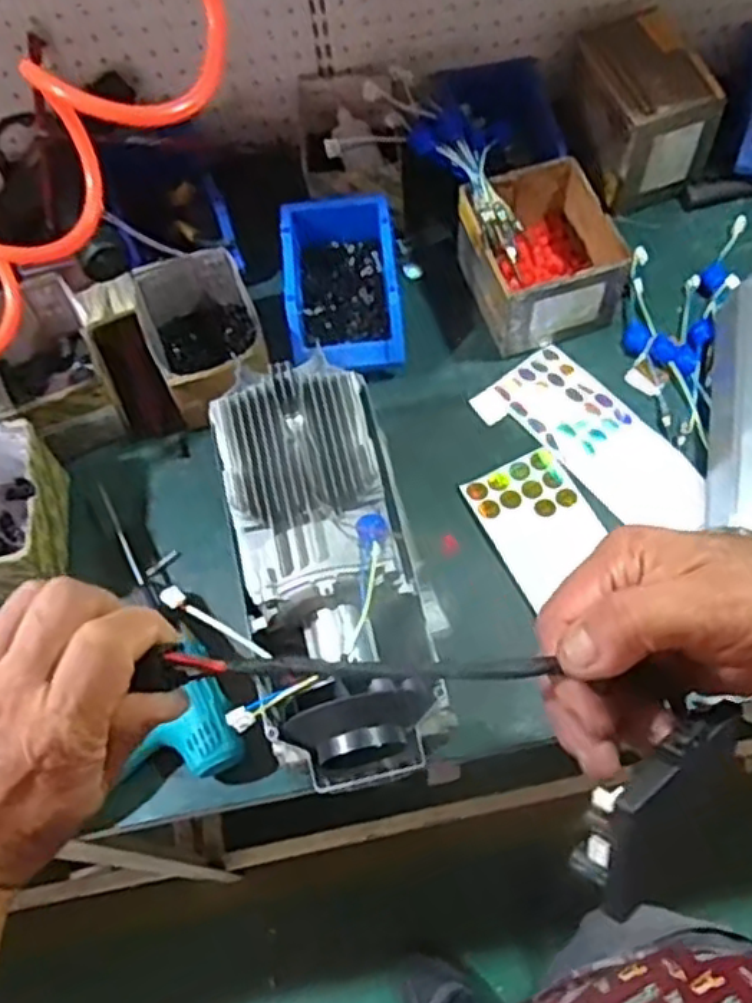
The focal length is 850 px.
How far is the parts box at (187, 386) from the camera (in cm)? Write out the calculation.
Opposite edges: (136, 269), (204, 428)
Real size ~ 17.7 cm
Size in the image = sqrt((204 - 136)**2 + (428 - 269)**2) = 173 px
Distance from the camera = focal length * real size / size in the image = 850 * 17.7 / 173 = 87.0 cm
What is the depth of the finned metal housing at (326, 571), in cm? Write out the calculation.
Opposite edges: (276, 368), (373, 786)
Real size ~ 34.7 cm
Size in the image = sqrt((373 - 276)**2 + (786 - 368)**2) = 429 px
Distance from the camera = focal length * real size / size in the image = 850 * 34.7 / 429 = 68.8 cm
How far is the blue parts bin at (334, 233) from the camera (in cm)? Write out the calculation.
Opposite edges: (358, 196), (358, 373)
Real size ~ 18.5 cm
Size in the image = 373 - 196 = 177 px
Distance from the camera = focal length * real size / size in the image = 850 * 18.5 / 177 = 88.8 cm
